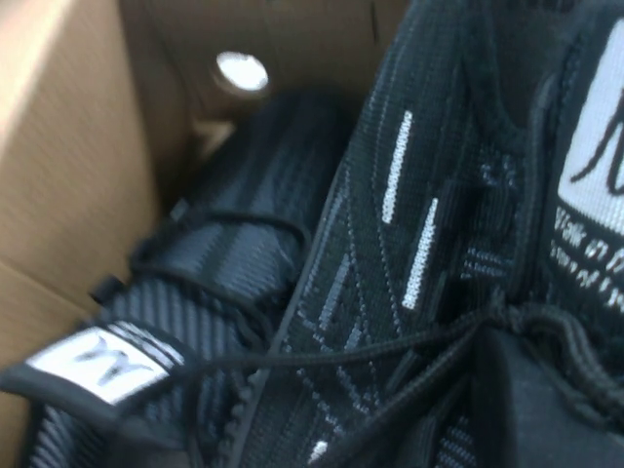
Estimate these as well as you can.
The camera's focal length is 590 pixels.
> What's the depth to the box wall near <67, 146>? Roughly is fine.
0.22 m
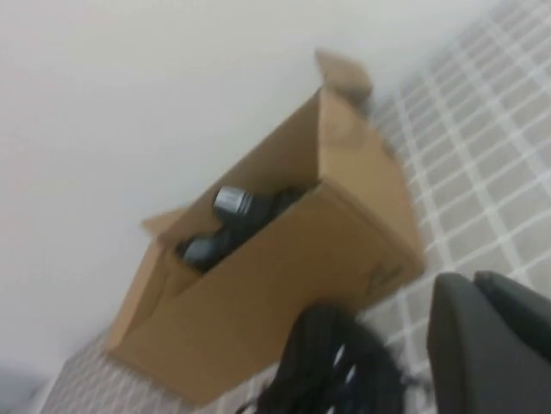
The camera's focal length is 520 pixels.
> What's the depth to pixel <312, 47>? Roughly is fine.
0.72 m
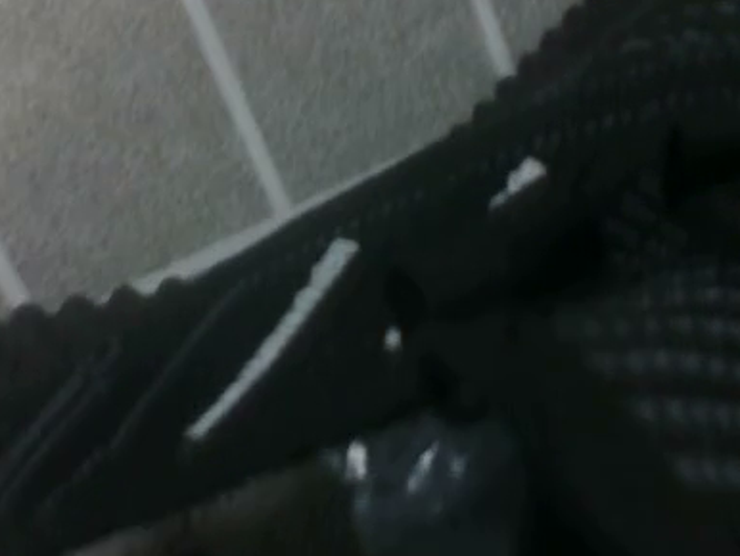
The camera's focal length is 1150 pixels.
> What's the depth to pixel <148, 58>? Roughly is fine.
0.16 m
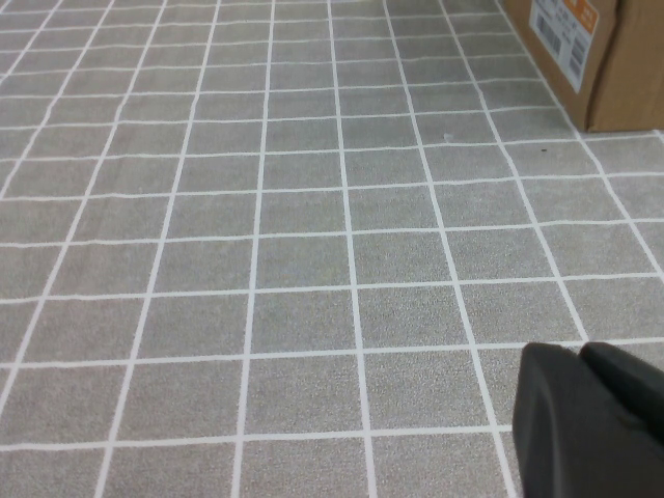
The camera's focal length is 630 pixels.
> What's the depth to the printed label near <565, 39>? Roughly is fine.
0.41 m
